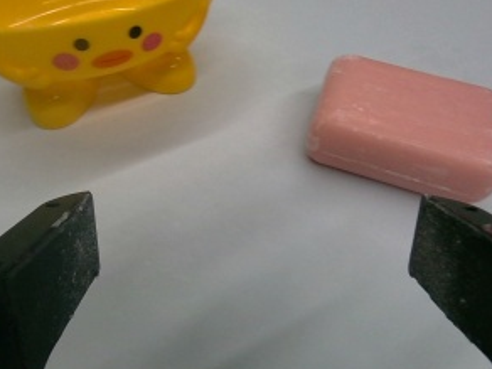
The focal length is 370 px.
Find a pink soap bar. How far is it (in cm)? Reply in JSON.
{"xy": [410, 125], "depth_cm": 14.7}
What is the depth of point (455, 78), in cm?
20.8
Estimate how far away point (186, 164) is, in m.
0.169
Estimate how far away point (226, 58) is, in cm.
21.1
